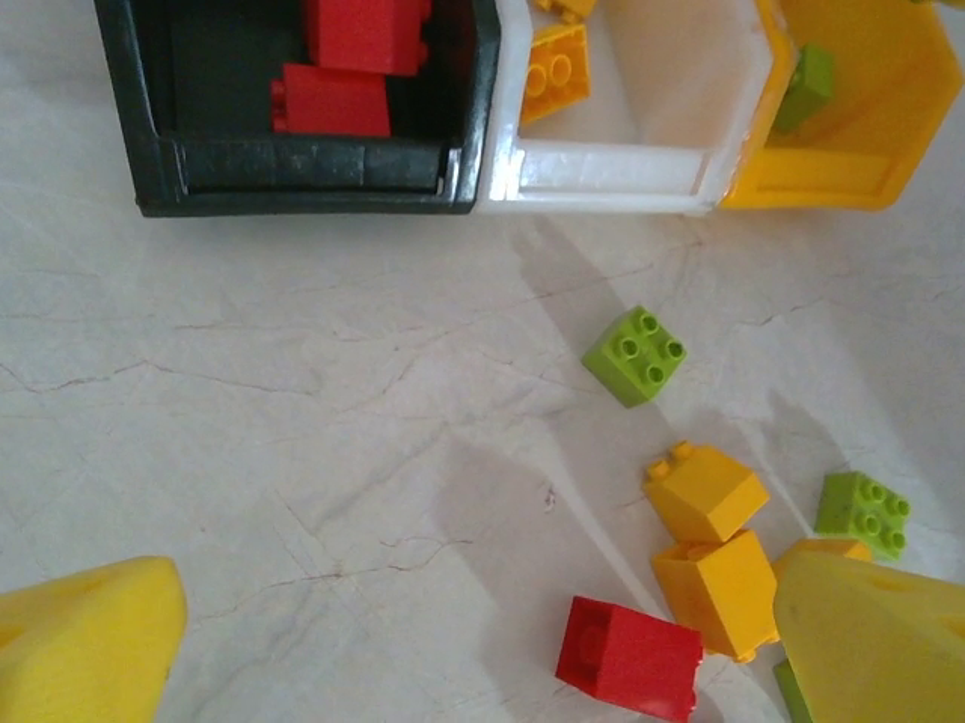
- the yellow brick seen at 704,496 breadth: 1.6 inches
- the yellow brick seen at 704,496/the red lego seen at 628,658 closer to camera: The red lego
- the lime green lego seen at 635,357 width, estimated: 1.4 inches
